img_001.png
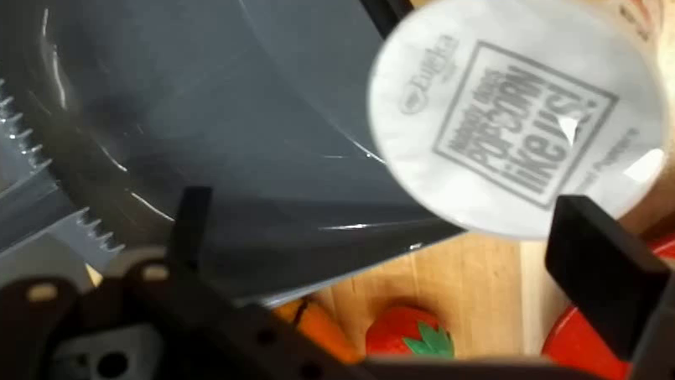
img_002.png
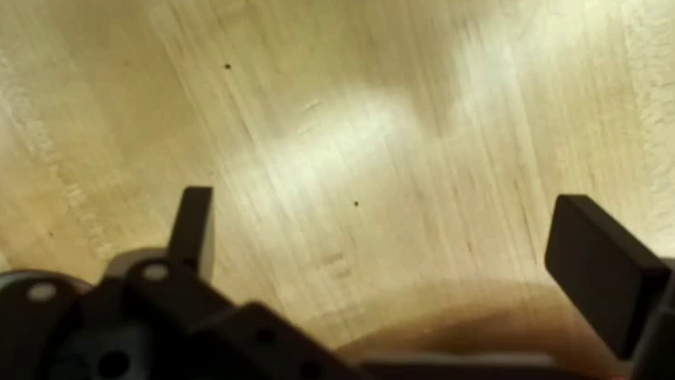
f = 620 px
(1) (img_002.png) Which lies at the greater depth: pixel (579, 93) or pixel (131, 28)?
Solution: pixel (579, 93)
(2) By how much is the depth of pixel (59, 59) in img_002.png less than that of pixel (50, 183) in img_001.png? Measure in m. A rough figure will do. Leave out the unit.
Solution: 0.13
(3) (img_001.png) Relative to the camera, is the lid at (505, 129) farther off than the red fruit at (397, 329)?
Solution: no
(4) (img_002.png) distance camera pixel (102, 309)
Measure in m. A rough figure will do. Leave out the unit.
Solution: 0.11
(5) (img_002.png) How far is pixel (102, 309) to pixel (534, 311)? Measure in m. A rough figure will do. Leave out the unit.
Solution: 0.17
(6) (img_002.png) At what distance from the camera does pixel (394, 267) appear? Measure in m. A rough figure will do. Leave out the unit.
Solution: 0.22
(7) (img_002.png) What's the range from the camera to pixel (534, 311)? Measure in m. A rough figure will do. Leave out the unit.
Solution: 0.24
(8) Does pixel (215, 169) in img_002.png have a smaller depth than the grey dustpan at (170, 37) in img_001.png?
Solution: yes
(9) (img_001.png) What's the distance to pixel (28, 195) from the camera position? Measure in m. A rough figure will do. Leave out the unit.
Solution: 0.30
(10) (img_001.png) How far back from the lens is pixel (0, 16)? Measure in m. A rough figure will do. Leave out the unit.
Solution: 0.26
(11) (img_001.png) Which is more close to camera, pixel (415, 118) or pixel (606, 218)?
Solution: pixel (606, 218)
